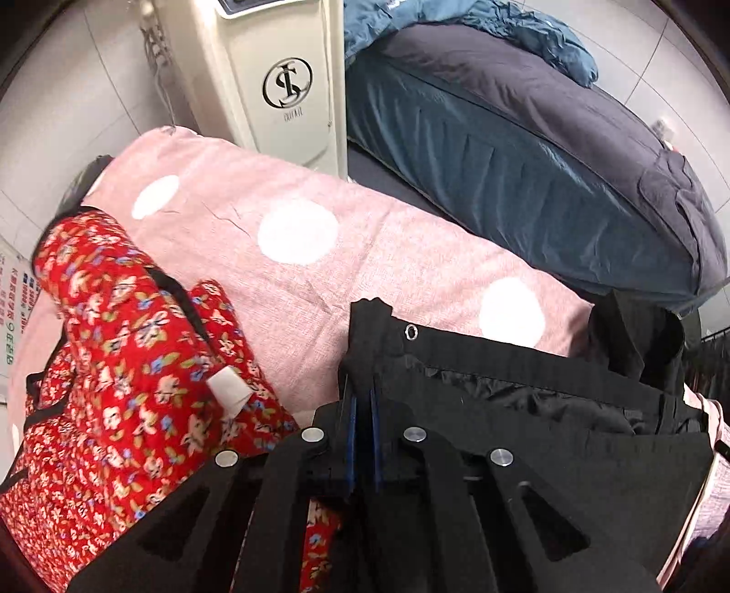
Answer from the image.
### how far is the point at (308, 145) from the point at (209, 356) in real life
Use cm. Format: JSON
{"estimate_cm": 77.5}

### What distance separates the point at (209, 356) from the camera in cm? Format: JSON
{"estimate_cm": 11.2}

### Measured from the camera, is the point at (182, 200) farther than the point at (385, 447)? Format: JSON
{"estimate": true}

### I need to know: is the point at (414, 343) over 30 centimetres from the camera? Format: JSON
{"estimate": false}

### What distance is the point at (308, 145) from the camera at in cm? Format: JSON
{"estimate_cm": 70.8}

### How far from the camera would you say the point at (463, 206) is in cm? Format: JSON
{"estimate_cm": 93.2}

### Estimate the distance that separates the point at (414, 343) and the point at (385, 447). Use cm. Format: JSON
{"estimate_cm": 11.6}

